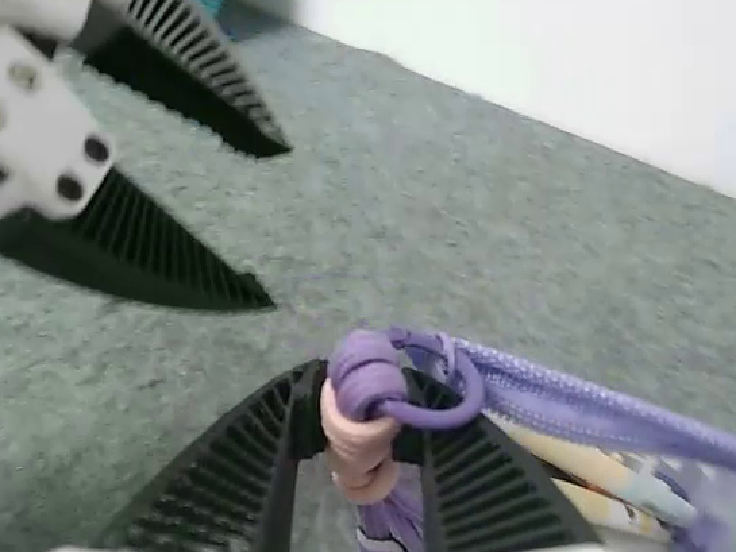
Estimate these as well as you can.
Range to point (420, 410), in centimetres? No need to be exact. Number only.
11

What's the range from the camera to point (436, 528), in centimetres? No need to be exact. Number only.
9

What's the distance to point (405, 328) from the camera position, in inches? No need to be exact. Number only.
14

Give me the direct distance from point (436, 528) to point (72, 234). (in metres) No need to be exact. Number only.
0.09

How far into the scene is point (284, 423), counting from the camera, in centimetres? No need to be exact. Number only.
11

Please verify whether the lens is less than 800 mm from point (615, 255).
Yes

